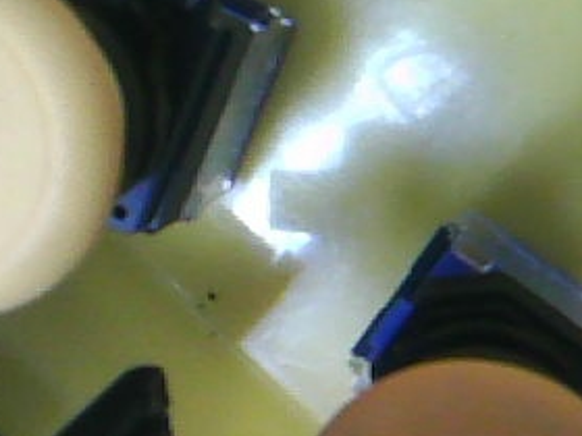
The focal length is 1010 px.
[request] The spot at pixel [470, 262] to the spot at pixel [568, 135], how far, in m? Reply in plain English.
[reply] The Euclidean distance from the spot at pixel [470, 262] to the spot at pixel [568, 135] measures 0.036 metres.
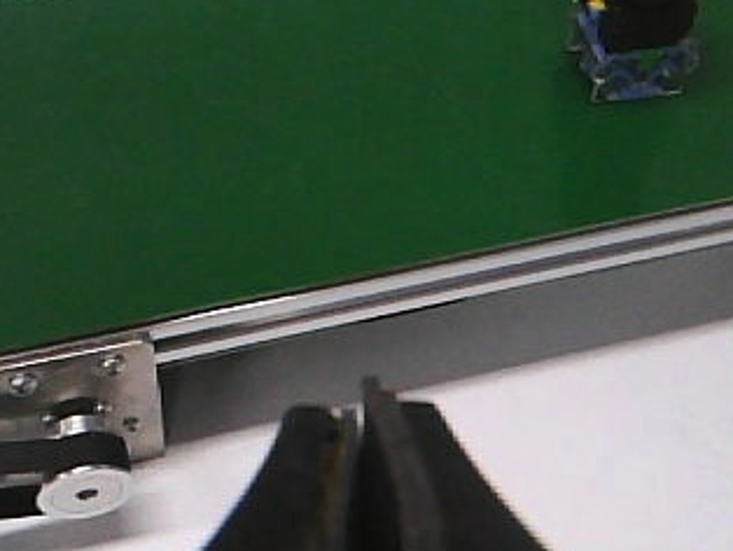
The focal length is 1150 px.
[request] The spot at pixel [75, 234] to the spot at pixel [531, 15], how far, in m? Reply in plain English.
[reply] The Euclidean distance from the spot at pixel [75, 234] to the spot at pixel [531, 15] measures 0.182 metres.
